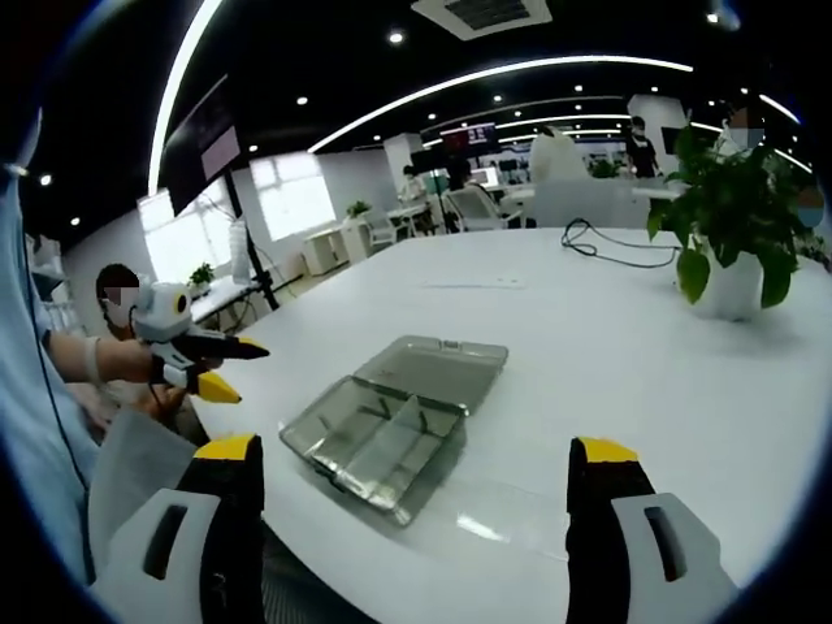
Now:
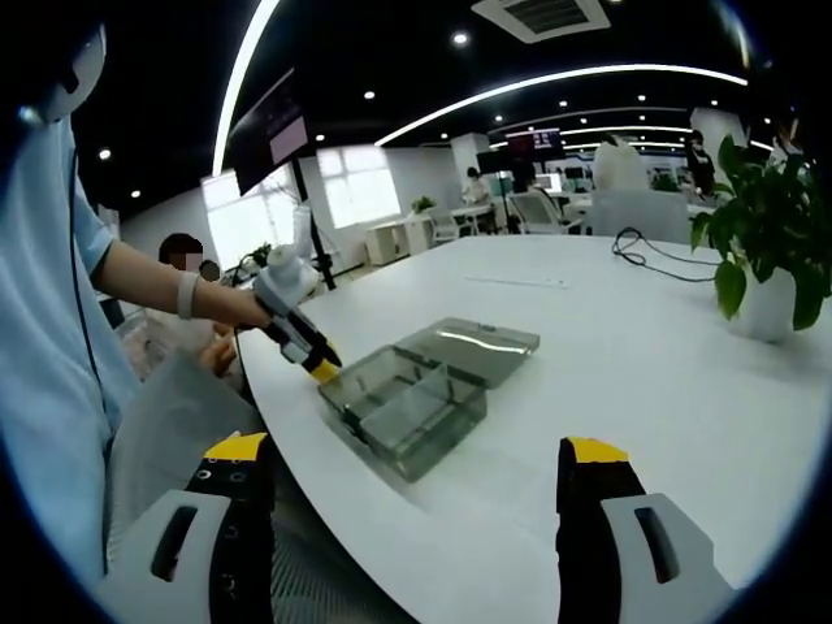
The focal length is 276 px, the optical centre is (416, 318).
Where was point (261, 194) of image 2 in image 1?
[197, 211]
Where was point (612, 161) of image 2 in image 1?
[549, 152]
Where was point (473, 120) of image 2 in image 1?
[406, 119]
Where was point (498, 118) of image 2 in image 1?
[431, 117]
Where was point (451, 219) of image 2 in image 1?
[387, 221]
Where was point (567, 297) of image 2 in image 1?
[523, 297]
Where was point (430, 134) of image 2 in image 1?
[363, 137]
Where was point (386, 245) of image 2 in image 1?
[325, 254]
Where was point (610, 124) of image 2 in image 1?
[545, 115]
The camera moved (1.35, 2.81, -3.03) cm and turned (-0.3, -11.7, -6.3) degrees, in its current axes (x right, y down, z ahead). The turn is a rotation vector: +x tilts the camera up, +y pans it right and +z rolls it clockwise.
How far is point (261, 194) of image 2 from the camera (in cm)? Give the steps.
In image 1: (197, 211)
Lens distortion: too large to triangulate
Depth by eye ≈ 407.8 cm
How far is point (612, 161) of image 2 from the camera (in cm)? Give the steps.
In image 1: (549, 152)
Lens distortion: too large to triangulate
Depth by eye ≈ 150.9 cm
